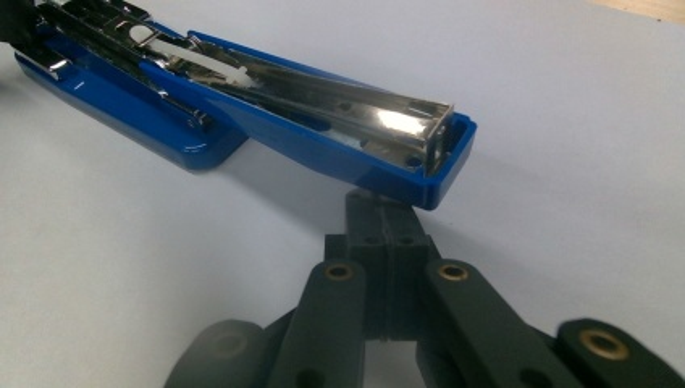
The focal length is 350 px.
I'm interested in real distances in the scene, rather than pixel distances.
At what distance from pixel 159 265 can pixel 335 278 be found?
0.252 ft

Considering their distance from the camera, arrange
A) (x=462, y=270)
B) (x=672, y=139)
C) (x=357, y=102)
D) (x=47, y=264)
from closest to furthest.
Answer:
(x=462, y=270) → (x=357, y=102) → (x=47, y=264) → (x=672, y=139)

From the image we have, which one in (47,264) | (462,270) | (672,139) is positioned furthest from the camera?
(672,139)

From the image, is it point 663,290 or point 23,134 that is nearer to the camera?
point 663,290

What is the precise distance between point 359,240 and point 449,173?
0.025 meters

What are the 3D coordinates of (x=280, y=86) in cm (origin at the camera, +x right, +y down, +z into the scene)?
(-1.9, -3.4, 11.0)

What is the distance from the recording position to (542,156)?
135mm

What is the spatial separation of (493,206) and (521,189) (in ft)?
0.043

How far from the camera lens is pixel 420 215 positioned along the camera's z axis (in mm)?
123

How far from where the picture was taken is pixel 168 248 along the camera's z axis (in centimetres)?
11.9

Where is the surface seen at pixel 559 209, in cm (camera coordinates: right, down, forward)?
(7.6, 0.6, 12.2)

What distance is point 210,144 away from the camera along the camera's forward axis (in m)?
0.130

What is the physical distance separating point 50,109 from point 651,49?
28.3cm

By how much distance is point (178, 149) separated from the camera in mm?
131

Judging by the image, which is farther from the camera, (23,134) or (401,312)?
(23,134)

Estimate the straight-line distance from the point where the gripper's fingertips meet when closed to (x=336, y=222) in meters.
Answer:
0.015

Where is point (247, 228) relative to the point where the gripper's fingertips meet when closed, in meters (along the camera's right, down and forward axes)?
(-0.041, 0.006, 0.009)

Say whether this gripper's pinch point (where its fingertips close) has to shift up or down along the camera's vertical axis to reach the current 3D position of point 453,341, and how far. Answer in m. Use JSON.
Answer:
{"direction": "down", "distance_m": 0.017}

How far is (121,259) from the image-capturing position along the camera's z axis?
117 mm

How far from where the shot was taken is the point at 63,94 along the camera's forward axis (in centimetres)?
15.5

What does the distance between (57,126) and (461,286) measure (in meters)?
0.176

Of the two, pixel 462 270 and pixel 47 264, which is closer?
pixel 462 270

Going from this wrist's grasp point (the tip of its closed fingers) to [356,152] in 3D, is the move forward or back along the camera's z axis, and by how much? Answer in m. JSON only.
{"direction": "back", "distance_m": 0.033}

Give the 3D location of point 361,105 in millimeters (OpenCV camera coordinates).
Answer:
(5, -24, 95)

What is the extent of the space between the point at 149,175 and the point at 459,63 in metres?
0.145

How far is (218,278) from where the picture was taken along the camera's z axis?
0.112 m

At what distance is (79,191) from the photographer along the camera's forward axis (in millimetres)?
132
